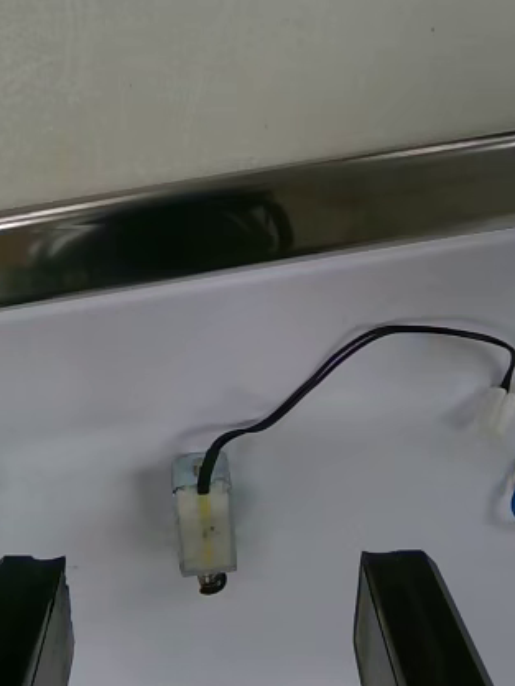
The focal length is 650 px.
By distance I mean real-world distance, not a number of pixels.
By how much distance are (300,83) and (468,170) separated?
35 millimetres

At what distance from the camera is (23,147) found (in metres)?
0.10

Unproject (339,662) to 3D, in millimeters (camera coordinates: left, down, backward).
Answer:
(-18, 72, -156)

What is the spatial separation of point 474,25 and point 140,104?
57 mm

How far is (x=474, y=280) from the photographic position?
122mm

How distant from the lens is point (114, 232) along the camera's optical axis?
8.0cm

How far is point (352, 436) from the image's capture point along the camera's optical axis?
13.1 centimetres

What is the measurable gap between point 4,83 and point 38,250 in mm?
37

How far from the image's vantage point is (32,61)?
96 millimetres

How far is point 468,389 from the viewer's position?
0.430 feet

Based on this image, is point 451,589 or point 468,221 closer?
point 468,221

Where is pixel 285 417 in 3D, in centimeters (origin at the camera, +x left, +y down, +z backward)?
(-0.5, 1.4, -12.7)

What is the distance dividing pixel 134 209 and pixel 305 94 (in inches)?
1.67

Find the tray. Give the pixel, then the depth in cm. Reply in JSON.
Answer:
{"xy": [239, 231], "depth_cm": 8.3}

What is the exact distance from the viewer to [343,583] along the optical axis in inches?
5.76

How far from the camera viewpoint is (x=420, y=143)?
4.38 inches

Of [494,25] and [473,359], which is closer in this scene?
[494,25]
